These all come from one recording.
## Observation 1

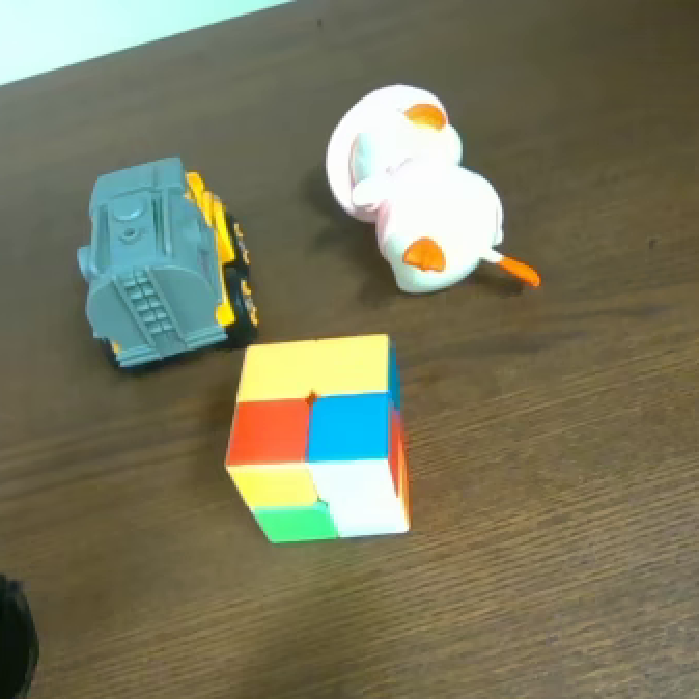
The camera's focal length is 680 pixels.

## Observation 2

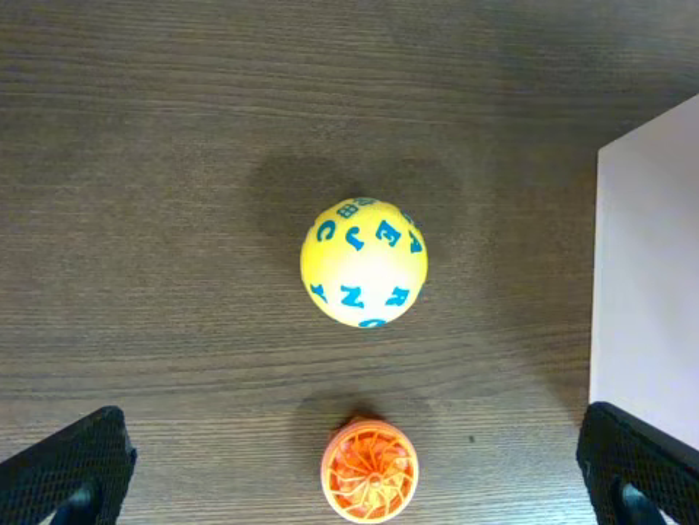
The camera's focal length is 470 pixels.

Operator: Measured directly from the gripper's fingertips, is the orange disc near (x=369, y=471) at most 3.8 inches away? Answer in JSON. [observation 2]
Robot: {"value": false}
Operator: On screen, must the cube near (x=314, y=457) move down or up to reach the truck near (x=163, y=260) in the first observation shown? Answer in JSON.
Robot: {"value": "up"}
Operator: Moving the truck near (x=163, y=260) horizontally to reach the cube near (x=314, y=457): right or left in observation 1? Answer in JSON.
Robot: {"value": "right"}
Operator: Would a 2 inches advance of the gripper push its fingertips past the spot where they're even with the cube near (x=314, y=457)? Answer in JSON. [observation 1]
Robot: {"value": false}
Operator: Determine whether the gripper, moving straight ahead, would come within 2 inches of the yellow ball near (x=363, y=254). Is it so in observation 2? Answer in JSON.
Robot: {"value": true}
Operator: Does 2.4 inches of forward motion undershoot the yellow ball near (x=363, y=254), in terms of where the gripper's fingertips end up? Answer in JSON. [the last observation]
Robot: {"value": true}
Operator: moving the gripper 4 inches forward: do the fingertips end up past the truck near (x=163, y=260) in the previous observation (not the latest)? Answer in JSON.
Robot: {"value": false}
